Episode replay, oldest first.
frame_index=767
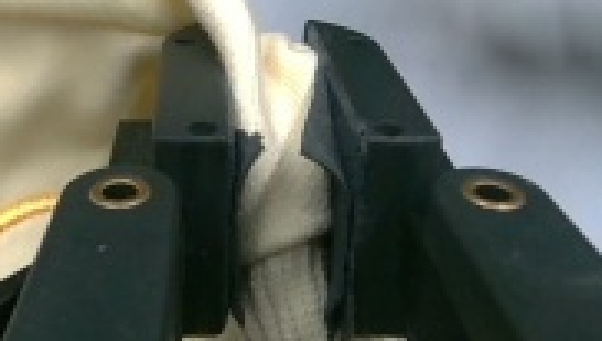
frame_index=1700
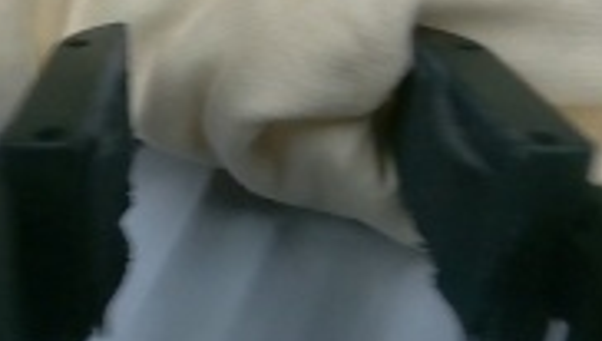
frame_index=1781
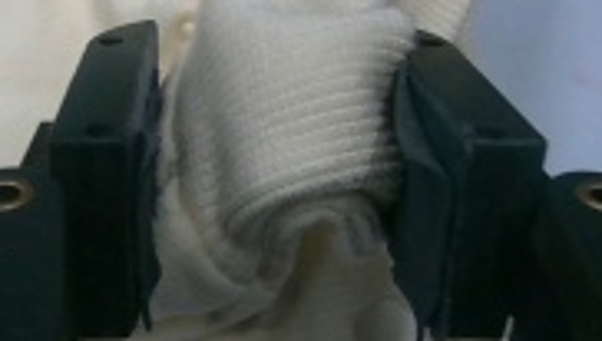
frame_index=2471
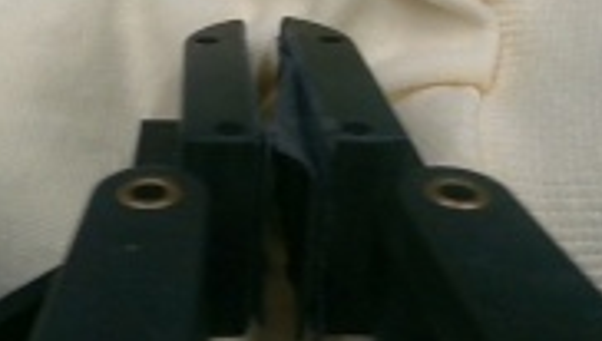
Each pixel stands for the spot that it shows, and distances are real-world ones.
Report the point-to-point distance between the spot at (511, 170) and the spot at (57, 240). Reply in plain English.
I get 58 mm.
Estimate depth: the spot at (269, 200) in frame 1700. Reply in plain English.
It's 111 mm away.
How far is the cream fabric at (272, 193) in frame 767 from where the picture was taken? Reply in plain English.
It's 97 mm away.
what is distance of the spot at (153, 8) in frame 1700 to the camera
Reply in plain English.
It's 106 mm away.
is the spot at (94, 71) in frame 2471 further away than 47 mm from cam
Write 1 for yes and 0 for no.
1
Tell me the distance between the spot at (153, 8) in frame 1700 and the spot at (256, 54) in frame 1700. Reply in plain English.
Straight line: 20 mm.
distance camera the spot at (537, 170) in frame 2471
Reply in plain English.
95 mm.
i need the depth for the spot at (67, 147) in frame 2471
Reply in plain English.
Somewhere near 90 mm.
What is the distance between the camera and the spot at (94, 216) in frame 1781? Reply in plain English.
Around 72 mm.
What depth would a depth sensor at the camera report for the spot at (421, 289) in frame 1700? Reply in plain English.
Approximately 113 mm.
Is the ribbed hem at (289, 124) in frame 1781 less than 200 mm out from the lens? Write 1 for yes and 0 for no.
1
